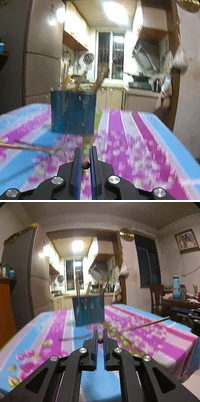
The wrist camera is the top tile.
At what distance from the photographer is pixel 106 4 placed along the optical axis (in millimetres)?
2288

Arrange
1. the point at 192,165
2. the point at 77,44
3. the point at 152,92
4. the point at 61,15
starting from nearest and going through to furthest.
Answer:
the point at 192,165, the point at 61,15, the point at 152,92, the point at 77,44

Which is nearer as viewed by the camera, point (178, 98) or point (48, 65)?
point (48, 65)

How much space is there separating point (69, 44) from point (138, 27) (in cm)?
154.2

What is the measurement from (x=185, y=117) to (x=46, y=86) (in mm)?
1530

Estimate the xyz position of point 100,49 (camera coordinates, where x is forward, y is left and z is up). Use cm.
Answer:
(376.9, -2.6, 136.2)

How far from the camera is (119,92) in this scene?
10.730 feet

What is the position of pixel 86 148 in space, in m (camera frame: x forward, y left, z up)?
(0.368, 0.034, -0.127)

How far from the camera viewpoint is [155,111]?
179.5 cm

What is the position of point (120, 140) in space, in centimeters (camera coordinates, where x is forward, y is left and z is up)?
(43.7, -6.3, -12.3)

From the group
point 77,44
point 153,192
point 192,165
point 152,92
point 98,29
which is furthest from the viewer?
point 98,29

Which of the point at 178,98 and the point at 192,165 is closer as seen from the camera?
the point at 192,165

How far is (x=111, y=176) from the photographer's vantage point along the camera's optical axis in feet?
0.251

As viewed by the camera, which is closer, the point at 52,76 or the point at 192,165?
the point at 192,165

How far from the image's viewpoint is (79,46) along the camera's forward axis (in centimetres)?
324.0

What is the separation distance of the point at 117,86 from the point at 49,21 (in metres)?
2.312

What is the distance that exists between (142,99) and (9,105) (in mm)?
1486

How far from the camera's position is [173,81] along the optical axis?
151.3 cm

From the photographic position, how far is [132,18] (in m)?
2.814

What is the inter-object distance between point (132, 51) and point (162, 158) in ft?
11.038

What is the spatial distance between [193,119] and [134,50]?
2056 mm

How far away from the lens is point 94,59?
12.380ft

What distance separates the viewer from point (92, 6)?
2368mm
